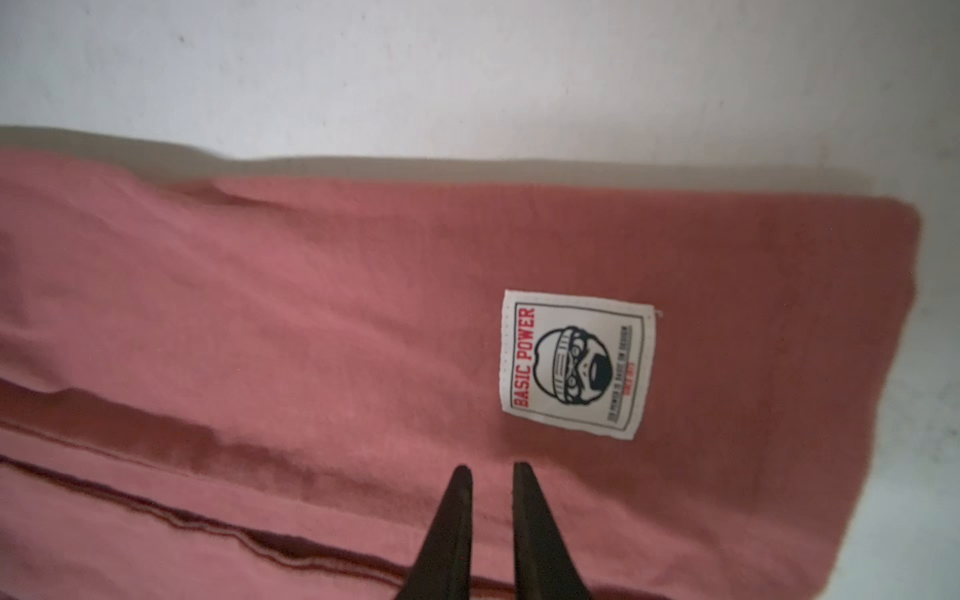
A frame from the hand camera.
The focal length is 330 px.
The forward distance from the fingertips along the approach axis to the white label at pixel <575, 342> is 0.016 meters.
The forward distance from the fingertips along the approach axis to the red cloth at pixel <251, 334> is 0.034 meters.
Along its own axes, the gripper should go toward the white label at pixel <575, 342> by 0.025 meters right and 0.034 meters up.
